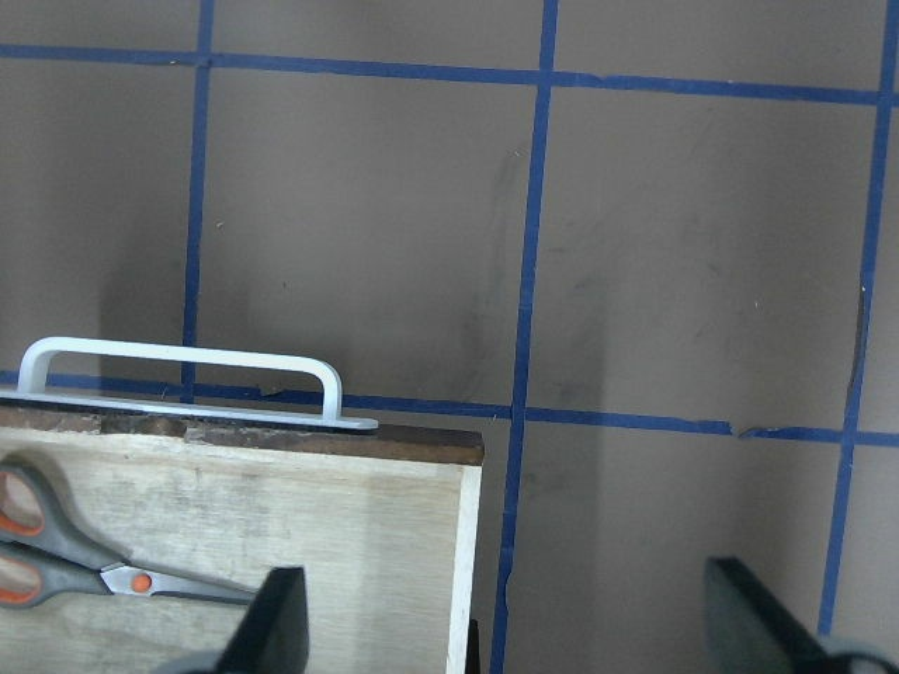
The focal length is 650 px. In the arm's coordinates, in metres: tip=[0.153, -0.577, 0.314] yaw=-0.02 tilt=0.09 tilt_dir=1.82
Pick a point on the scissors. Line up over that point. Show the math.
Scissors: at (48, 558)
Going straight down, the gripper lands at: (484, 412)
Gap right in the picture ~ -0.245 m
Gap up in the picture ~ -0.060 m
Picture right, in the arm's axes = (cos(yaw), sin(yaw)) = (cos(-0.02), sin(-0.02)) = (1.000, -0.020)
Picture up, in the arm's axes = (-sin(yaw), cos(yaw)) = (0.020, 1.000)
Move = gap right * picture right + gap up * picture up = -0.245 * (1.000, -0.020) + (-0.060) * (0.020, 1.000) = (-0.246, -0.055) m
Goal = tip + move = (0.153, -0.577) + (-0.246, -0.055) = (-0.093, -0.632) m
Length of the move = sqrt((-0.246)**2 + (-0.055)**2) = 0.252 m
Lined up already (within 0.02 m)? 0.252 >= 0.02, so no
